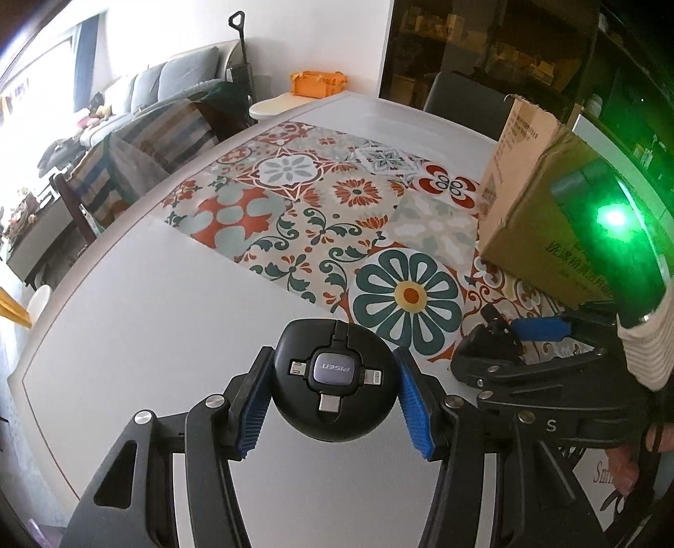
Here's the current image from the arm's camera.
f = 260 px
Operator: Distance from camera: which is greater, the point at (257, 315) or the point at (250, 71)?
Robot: the point at (250, 71)
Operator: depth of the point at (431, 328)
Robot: 18.0 cm
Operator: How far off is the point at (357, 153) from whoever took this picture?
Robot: 31.8 cm
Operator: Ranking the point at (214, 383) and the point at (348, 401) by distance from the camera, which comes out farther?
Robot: the point at (214, 383)
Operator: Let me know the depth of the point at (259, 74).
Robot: 136.6 cm
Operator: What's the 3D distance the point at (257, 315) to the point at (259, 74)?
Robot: 203.7 cm
